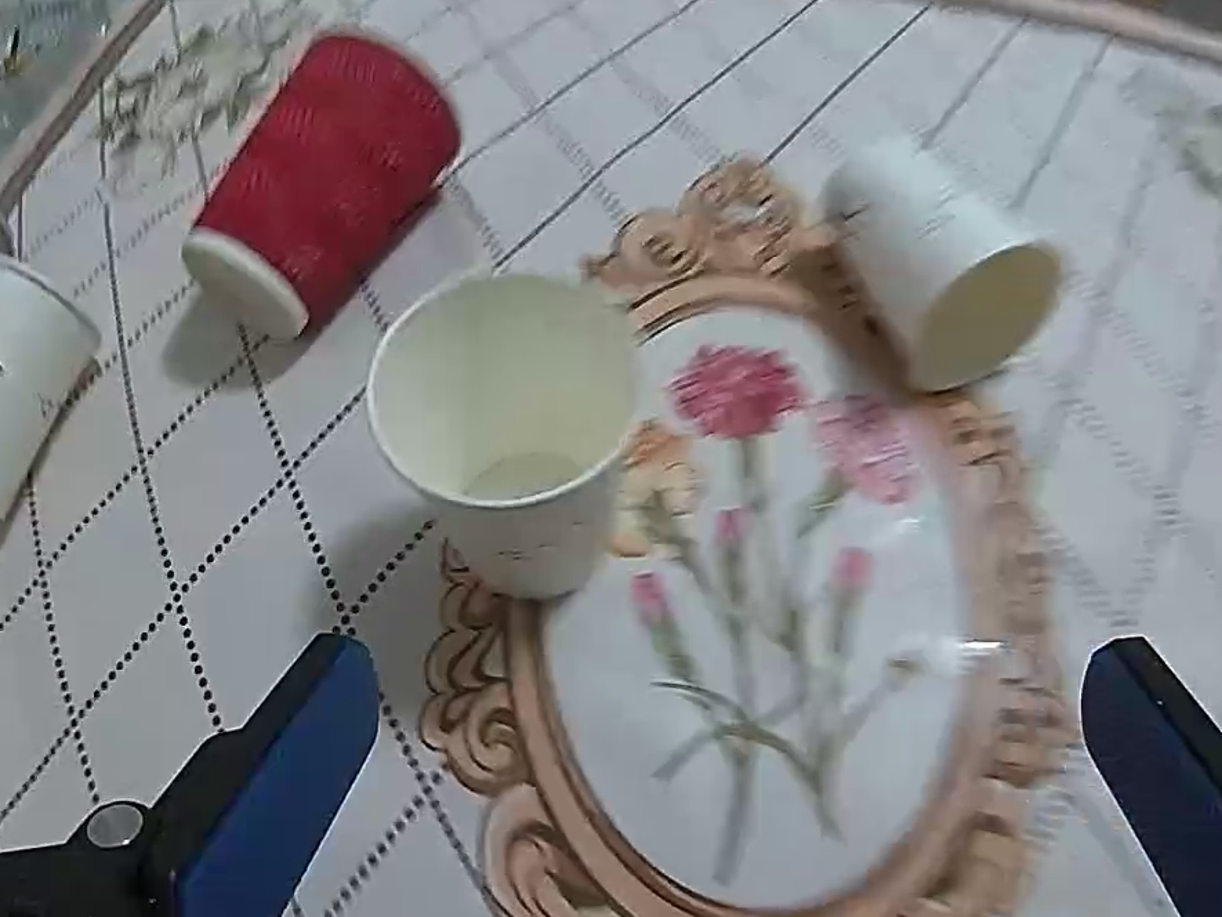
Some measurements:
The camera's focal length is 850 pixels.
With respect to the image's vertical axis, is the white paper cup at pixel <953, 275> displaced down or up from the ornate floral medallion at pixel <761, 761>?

up

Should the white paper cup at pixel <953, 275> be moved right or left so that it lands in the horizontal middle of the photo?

left

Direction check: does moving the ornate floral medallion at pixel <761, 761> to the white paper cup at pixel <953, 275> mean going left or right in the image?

right

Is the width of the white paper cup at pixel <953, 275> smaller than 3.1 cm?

Nope

